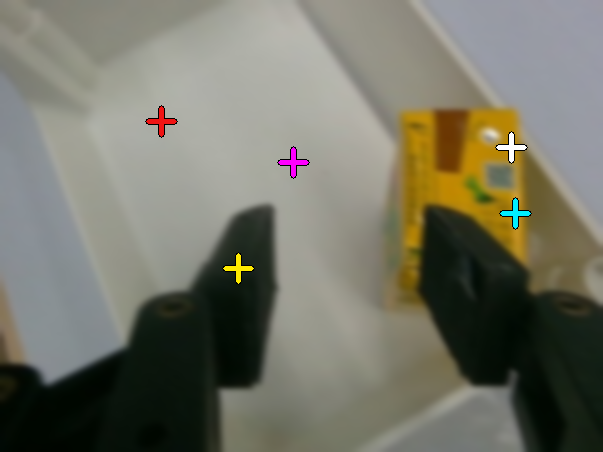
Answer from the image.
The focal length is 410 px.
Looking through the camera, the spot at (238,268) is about 0.08 m away.
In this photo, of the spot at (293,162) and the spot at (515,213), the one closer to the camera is the spot at (515,213).
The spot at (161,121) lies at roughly 0.28 m from the camera.
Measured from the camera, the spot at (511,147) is 0.13 m away.
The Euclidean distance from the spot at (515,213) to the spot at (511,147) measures 0.02 m.
